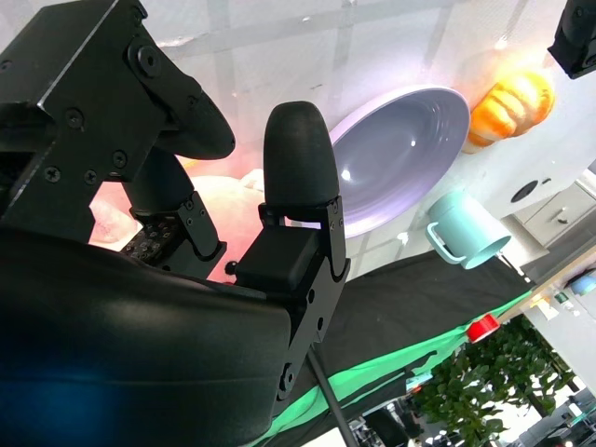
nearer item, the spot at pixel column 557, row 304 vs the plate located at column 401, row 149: plate located at column 401, row 149
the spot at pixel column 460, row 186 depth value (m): 0.532
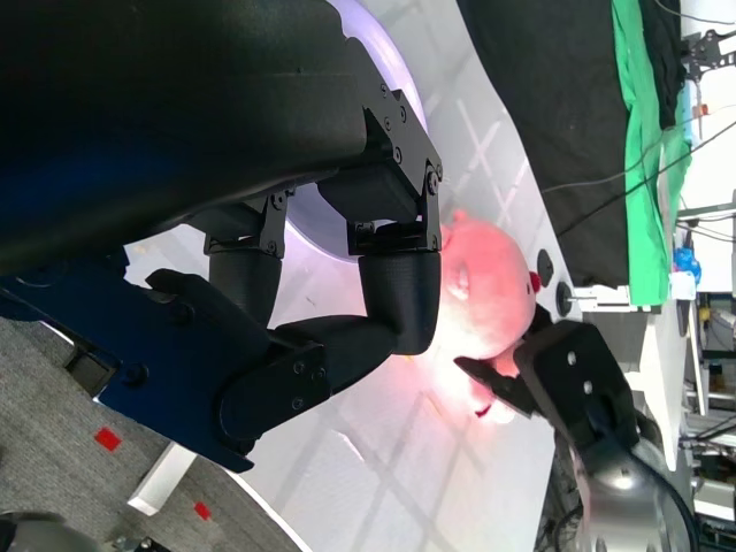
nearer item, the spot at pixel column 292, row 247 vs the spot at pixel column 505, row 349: spot at pixel column 292, row 247
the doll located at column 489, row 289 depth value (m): 0.361
